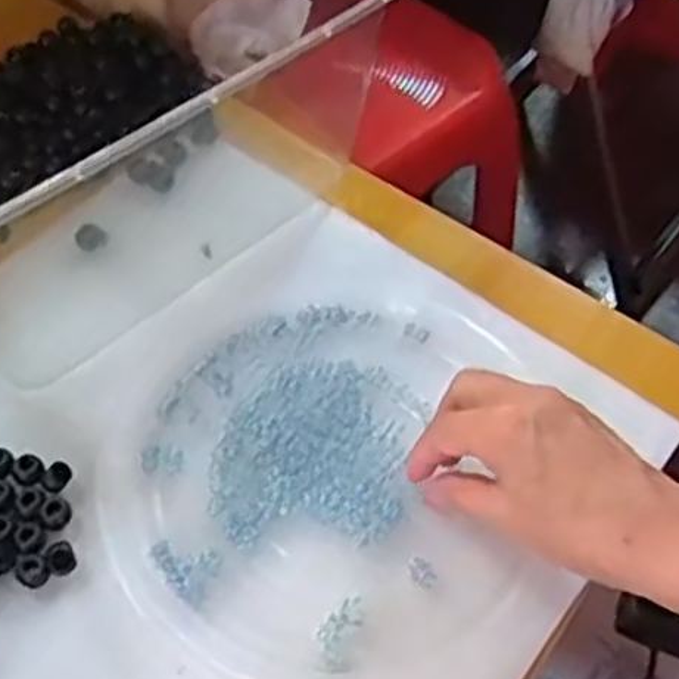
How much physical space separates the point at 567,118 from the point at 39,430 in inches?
39.83

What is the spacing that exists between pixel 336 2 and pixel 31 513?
529 millimetres

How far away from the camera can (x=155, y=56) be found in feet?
2.40

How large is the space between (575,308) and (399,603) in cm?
25.1

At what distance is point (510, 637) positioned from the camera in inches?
19.36

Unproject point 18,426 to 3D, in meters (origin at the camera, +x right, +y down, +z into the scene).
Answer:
(-0.181, 0.048, 0.542)

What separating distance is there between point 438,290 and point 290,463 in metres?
0.15

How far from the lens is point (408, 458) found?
0.53 m

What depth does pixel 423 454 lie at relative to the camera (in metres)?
0.52

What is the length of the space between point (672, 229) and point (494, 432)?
930 millimetres

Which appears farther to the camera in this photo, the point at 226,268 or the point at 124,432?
the point at 226,268

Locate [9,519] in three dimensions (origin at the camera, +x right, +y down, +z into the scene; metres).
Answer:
(-0.171, 0.092, 0.503)

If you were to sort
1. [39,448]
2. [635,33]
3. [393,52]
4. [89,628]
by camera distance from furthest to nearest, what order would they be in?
[635,33]
[393,52]
[39,448]
[89,628]

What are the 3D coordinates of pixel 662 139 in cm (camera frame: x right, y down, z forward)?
(41.1, -25.5, 120.7)

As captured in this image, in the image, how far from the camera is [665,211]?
4.188ft

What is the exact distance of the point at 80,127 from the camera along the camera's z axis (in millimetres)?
672

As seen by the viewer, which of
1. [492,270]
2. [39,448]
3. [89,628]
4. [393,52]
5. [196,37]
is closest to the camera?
[89,628]

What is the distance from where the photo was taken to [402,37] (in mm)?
871

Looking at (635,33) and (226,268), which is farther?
(635,33)

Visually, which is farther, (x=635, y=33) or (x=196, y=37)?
(x=635, y=33)

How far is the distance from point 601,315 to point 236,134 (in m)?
0.29

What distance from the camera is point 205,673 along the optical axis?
0.47m

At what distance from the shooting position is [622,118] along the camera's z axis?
1.20 meters
